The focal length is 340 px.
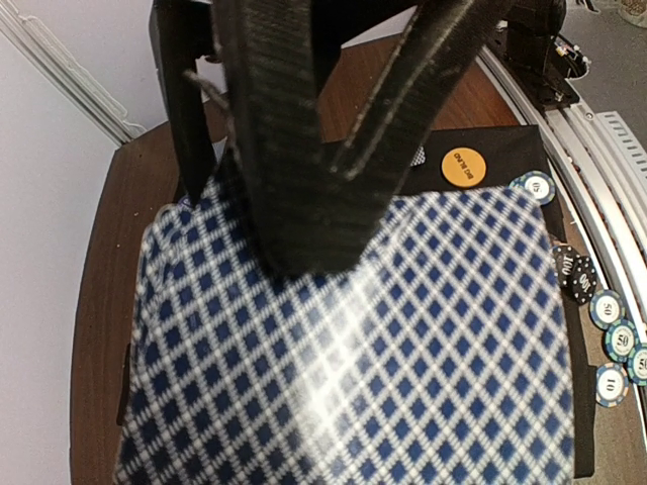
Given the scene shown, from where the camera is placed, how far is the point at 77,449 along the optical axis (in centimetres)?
34.1

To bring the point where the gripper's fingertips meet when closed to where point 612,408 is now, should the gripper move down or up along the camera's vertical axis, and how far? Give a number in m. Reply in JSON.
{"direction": "down", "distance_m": 0.085}

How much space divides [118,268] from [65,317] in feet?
0.448

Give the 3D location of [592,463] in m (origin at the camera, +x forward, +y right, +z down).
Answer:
(0.187, 0.215, 0.174)

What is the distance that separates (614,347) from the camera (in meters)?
0.223

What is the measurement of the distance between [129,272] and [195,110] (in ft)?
1.455

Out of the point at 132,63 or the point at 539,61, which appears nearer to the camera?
the point at 539,61

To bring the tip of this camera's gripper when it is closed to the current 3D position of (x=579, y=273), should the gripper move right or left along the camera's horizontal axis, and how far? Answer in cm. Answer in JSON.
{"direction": "right", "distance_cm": 21.8}

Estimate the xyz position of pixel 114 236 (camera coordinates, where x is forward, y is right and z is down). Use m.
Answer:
(0.483, -0.361, -0.026)

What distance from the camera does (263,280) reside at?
0.051 m

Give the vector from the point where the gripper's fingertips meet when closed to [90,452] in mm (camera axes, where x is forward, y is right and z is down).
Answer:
(239, -338, 225)

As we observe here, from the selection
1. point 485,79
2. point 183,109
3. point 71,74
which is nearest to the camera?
point 183,109

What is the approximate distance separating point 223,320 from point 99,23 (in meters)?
0.692

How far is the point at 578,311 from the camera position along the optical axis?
24.7 cm

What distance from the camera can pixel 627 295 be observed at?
0.784 feet

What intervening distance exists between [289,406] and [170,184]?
1.725ft

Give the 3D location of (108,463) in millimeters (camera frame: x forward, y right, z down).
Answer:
(318, -293, 275)

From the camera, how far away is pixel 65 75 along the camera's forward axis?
0.466 m

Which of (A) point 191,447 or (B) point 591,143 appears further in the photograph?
(B) point 591,143

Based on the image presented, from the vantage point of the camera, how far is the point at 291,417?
41mm

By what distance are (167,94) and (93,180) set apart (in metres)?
0.648

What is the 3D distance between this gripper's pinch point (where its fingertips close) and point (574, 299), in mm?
266

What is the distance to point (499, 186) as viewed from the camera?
32.1 centimetres

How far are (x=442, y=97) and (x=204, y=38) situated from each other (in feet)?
0.245

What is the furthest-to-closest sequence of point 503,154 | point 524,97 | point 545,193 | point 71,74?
point 71,74 > point 524,97 > point 503,154 > point 545,193

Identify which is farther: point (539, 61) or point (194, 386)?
point (539, 61)

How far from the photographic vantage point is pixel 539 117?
1.127 feet
